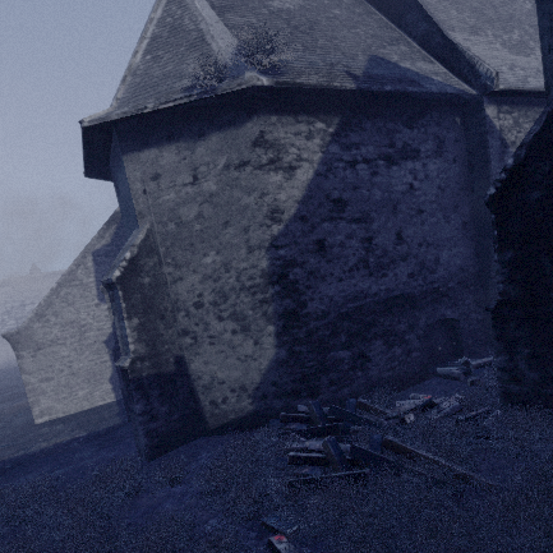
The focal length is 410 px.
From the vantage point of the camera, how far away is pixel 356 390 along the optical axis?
9.27 meters

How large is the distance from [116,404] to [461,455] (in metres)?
12.6

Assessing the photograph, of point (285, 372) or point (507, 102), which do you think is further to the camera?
point (507, 102)

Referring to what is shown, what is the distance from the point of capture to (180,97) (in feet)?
28.1

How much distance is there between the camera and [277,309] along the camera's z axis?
8.91 meters

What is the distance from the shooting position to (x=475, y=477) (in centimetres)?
519

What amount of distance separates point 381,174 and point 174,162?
4.74m

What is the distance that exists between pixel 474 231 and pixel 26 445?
47.1 ft

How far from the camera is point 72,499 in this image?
7066 mm

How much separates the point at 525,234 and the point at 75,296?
14348 millimetres

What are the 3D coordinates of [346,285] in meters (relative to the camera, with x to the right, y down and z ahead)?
(1.63, 0.25, 9.34)

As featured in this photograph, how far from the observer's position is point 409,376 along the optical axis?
1002 centimetres

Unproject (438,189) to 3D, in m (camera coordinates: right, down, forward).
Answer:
(4.26, -2.21, 10.76)

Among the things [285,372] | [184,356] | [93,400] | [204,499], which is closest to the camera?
[204,499]

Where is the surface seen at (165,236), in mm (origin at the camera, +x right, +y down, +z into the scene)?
(-2468, -823, 9548)

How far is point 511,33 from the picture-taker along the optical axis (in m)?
13.6

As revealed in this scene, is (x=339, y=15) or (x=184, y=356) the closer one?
(x=184, y=356)

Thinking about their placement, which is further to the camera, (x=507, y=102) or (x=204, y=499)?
(x=507, y=102)

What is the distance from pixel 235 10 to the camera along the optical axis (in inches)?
422

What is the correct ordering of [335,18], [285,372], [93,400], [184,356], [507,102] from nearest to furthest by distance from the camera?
[285,372], [184,356], [507,102], [335,18], [93,400]

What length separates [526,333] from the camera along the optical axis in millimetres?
6505

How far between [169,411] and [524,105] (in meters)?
12.2

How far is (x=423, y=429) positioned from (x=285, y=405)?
130 inches
